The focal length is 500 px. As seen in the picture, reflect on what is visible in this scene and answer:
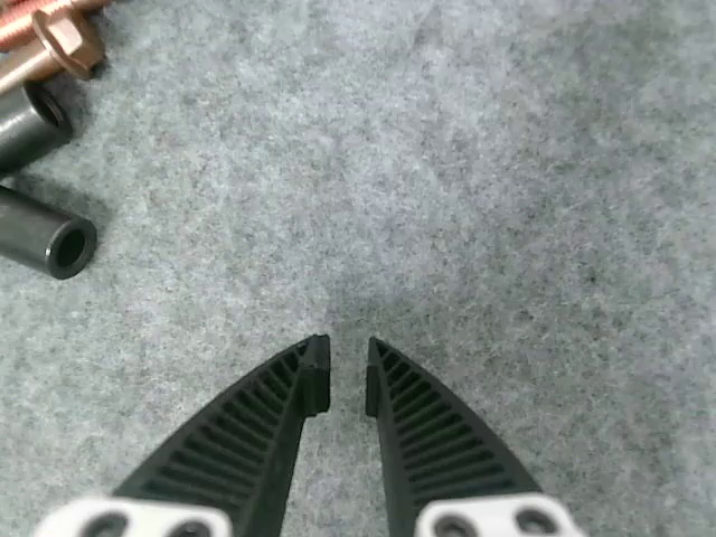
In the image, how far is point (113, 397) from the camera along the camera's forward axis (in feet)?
0.462

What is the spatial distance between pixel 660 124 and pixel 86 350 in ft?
0.562

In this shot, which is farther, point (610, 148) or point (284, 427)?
point (610, 148)

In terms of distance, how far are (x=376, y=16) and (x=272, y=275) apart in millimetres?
81

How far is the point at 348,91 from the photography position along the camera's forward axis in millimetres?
145

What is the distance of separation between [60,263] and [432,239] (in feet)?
0.332

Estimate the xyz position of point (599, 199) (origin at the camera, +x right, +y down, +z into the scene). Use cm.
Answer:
(6.3, -1.9, 13.8)

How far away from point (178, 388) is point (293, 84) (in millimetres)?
92

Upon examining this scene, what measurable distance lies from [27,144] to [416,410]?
0.415ft

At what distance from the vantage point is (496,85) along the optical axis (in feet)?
0.468

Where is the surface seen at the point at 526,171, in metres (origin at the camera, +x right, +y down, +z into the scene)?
(0.044, -0.027, 0.140)

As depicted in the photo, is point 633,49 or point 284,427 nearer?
point 284,427

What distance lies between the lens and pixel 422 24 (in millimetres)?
146

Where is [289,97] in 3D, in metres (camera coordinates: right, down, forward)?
(-0.023, -0.049, 0.146)

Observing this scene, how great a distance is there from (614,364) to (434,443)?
0.068 metres

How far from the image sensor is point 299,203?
0.469 ft

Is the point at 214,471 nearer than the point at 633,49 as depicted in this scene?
Yes

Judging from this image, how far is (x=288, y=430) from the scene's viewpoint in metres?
0.098

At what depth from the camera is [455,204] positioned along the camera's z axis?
0.140 meters

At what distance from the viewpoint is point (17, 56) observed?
14.0cm

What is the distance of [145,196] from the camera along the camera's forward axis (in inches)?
5.75
